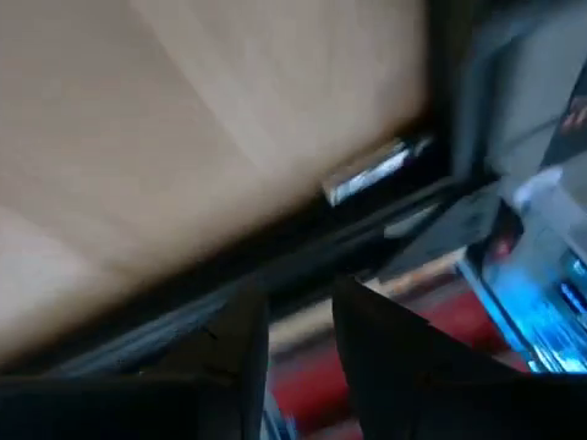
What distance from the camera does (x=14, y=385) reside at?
0.032 meters

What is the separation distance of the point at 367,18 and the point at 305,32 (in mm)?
17

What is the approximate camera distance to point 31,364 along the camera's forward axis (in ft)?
0.591

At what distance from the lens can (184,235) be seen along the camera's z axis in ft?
0.495

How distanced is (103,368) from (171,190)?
0.108m

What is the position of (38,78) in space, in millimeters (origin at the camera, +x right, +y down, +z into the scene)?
(-57, -32, 84)

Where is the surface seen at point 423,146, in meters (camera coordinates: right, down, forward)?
(0.047, -0.027, 0.148)

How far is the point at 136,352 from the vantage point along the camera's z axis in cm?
18.1

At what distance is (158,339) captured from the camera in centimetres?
17.7

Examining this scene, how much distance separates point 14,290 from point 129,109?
0.094 metres

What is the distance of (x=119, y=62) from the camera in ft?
0.290

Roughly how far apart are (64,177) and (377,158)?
10.7 cm

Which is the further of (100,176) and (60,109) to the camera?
(100,176)

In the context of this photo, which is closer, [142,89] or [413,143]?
[142,89]

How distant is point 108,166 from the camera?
0.111 metres

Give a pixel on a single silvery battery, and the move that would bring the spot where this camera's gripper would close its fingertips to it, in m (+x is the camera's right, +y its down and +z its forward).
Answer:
(366, 171), offset (0.026, -0.037, 0.042)

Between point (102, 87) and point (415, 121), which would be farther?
point (415, 121)

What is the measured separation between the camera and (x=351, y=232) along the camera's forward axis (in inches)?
6.50
